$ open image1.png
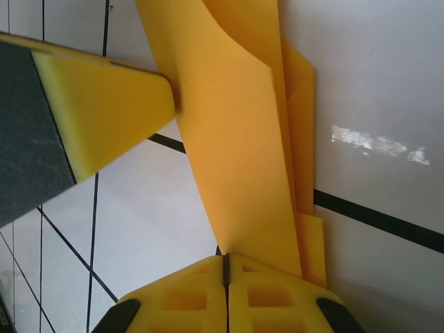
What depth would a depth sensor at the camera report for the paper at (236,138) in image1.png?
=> 79 millimetres.
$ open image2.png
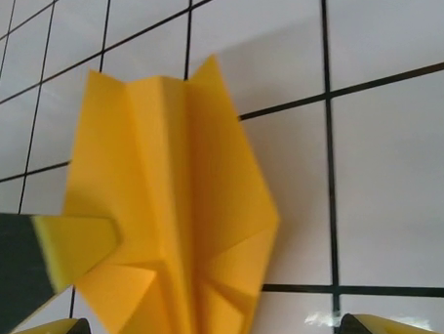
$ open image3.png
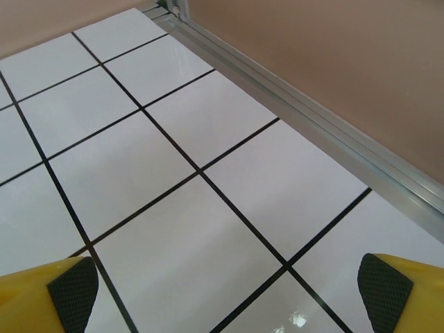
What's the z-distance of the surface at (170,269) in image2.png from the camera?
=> 181 millimetres.
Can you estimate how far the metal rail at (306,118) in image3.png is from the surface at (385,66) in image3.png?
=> 76 millimetres.
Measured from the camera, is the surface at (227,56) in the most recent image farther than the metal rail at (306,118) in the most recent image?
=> Yes.
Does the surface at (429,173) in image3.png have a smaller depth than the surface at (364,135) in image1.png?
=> No.
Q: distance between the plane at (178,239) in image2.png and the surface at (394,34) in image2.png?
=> 147 millimetres.
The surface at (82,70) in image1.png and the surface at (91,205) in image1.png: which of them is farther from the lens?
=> The surface at (91,205) in image1.png.
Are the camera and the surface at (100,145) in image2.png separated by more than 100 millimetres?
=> Yes.
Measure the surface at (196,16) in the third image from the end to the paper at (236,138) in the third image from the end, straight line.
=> 39 millimetres.
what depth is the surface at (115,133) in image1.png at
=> 79 millimetres.
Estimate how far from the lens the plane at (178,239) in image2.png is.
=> 180 millimetres.
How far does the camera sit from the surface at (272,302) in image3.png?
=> 172 millimetres.
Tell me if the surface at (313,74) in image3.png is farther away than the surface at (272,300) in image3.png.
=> Yes.
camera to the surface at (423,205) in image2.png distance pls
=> 169 millimetres.
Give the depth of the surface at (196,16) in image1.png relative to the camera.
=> 81 millimetres.
